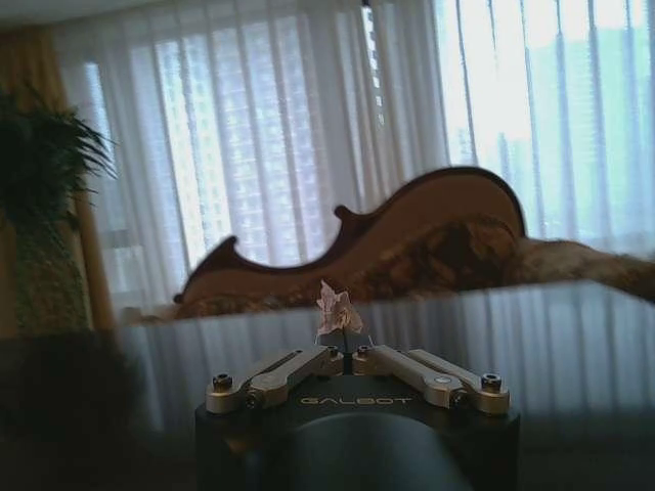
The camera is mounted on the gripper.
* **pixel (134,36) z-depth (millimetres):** 2523
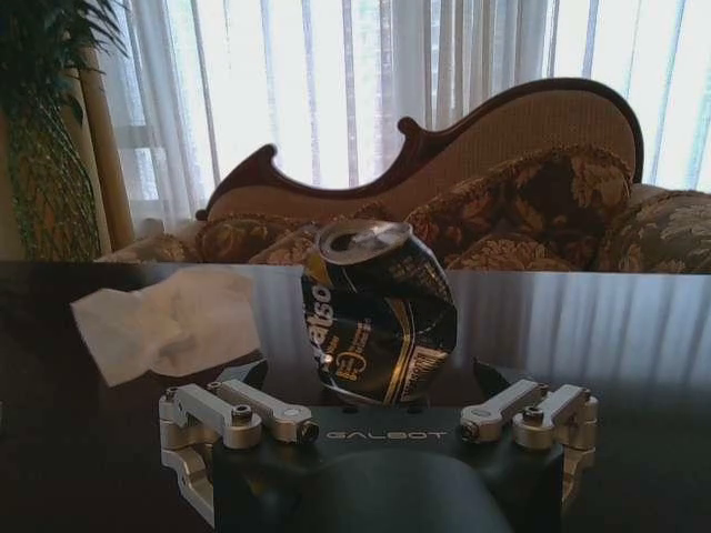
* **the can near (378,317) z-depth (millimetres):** 224
